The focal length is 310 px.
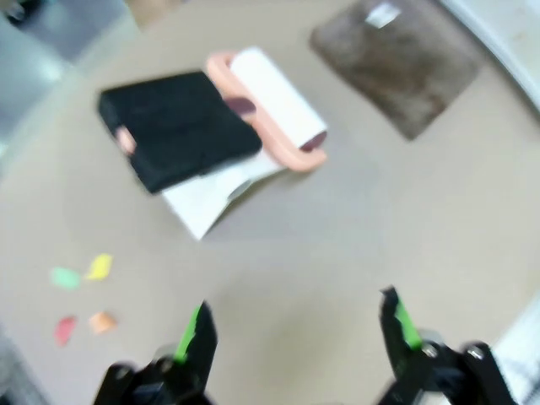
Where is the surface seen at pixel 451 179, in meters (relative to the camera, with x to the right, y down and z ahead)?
(0.198, -0.030, 0.293)

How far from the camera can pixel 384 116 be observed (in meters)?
0.302

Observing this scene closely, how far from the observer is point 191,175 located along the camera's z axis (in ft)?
0.571

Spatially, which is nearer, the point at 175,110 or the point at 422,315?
the point at 175,110

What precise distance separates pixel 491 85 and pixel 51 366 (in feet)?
2.215

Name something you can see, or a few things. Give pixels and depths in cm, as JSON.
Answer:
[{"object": "white card", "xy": [211, 195], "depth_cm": 24.9}, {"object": "black block", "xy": [182, 127], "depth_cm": 18.0}, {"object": "pink-handled lint roller", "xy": [273, 106], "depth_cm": 25.0}]

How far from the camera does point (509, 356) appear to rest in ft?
0.887

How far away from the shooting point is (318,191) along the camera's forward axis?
0.296m

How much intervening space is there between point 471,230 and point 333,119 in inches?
7.70

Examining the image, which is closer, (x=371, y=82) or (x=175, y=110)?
(x=175, y=110)

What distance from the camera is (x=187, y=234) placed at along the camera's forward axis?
11.63 inches

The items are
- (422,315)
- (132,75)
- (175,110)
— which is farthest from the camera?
(132,75)

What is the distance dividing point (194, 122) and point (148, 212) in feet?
0.484

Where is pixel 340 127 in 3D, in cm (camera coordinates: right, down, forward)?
(7.2, -8.1, 30.2)

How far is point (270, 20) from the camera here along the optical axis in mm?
318

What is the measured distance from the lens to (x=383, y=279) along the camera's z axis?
286mm

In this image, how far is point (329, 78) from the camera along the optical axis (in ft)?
1.010

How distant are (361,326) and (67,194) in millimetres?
354
